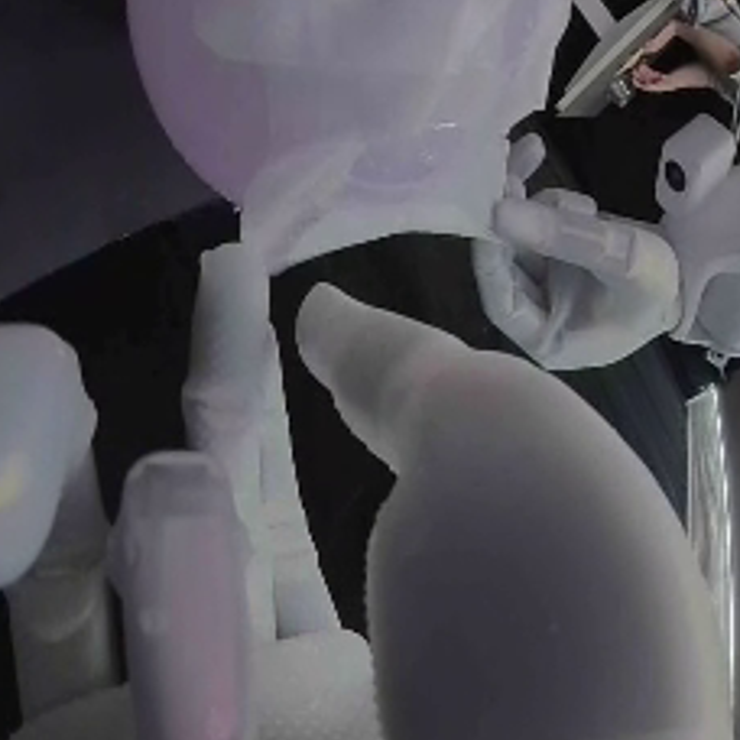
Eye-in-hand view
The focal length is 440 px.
Query: Check the photo: how much farther is pixel (728, 478) than pixel (137, 212)?
Result: About 1.58 m.
Query: Report the depth value at pixel (699, 387).
Result: It's roughly 2.56 m from the lens.
Query: In this picture, how far from the camera is pixel (111, 420)?
Result: Its depth is about 0.53 m.
Query: the camera and pixel (718, 404) less than 5 m apart? Answer yes or no.
Result: yes
Query: Tell me which of pixel (137, 417) and pixel (725, 433) sits nearer to the lens.
Result: I'd say pixel (137, 417).
Query: Estimate the true distance between pixel (111, 420) and pixel (725, 433).
Result: Around 2.99 m, point to point.
